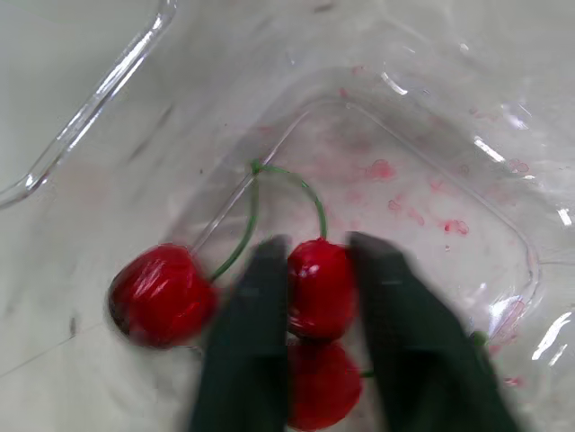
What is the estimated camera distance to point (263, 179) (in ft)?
0.390

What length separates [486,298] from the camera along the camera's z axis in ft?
0.380

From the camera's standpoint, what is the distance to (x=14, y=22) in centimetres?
11.8

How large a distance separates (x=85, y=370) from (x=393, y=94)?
13.9 centimetres

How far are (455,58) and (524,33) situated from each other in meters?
0.025

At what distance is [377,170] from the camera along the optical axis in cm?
11.8

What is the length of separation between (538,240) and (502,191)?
2.0cm

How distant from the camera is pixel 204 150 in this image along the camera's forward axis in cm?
11.7

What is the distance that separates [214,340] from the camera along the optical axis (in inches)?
2.45

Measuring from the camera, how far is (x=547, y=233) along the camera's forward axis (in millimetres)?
112

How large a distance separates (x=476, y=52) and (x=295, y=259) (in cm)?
8.9

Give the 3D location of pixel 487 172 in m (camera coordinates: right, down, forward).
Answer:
(0.066, -0.015, 0.115)

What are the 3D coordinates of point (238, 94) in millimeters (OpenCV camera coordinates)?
(-16, -40, 116)

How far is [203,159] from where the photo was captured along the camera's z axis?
0.117 meters

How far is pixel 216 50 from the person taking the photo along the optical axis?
11.6 cm

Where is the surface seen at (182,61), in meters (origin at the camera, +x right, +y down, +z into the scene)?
(-0.035, -0.052, 0.116)

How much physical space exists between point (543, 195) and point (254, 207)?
0.094m

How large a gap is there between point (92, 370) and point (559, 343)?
0.507ft
